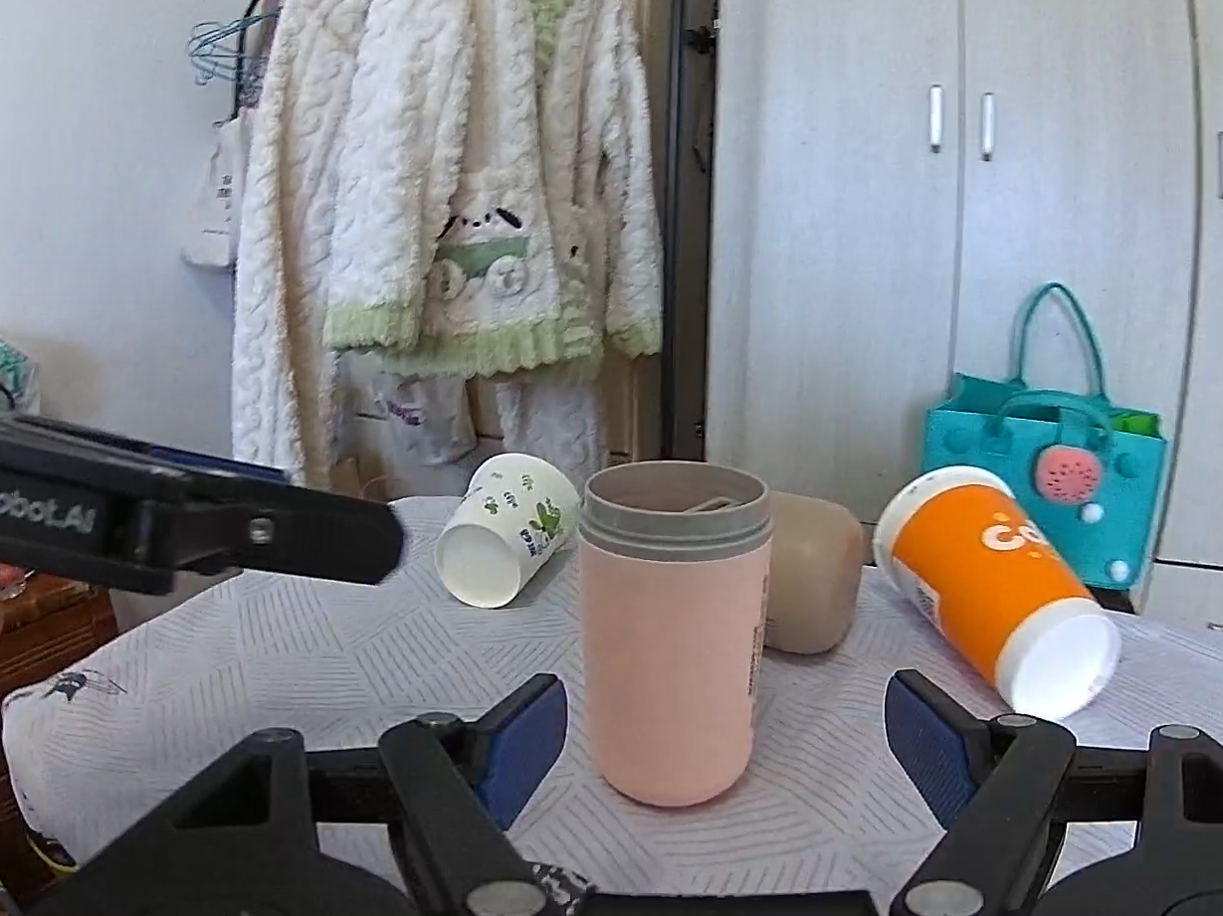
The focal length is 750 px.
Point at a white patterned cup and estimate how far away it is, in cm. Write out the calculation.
Location: (516, 511)
Endpoints: (466, 495), (541, 565)
Size in the image = √((541 - 466)² + (565 - 495)²) = 103 px
Real size ≈ 5.7 cm
Depth = focal length · real size / size in the image = 750 · 5.7 / 103 = 41.5 cm
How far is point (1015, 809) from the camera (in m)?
0.071
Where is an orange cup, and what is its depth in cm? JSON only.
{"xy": [959, 547], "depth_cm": 34.8}
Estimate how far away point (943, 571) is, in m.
0.349
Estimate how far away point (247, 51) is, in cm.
102.5
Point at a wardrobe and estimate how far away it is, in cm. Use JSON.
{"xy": [1009, 58], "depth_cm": 81.9}
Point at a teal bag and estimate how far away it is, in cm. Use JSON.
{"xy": [1081, 461], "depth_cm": 76.0}
